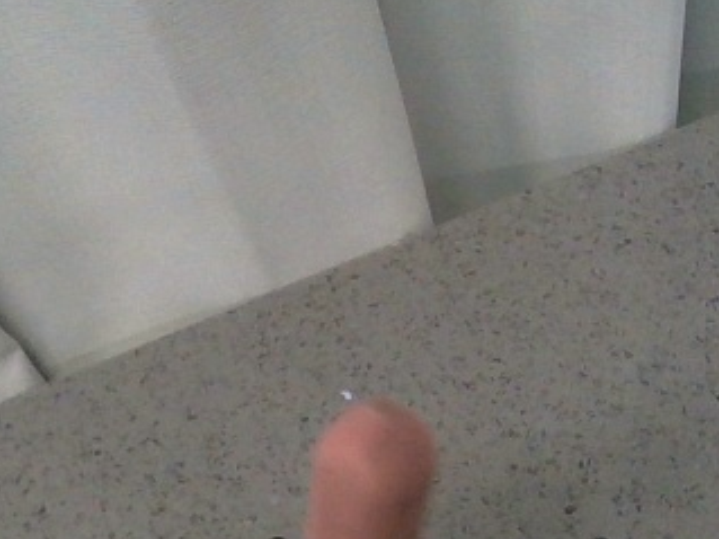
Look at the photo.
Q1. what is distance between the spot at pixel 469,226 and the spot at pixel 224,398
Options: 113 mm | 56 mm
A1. 113 mm

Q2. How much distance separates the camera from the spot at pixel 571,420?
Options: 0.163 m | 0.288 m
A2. 0.288 m

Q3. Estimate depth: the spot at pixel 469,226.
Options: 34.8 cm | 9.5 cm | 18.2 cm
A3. 34.8 cm

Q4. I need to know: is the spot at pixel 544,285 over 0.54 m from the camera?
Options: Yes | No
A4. No

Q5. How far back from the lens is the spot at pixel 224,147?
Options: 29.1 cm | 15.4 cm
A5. 29.1 cm

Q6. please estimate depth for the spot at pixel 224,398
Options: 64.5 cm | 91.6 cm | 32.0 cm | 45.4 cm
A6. 32.0 cm

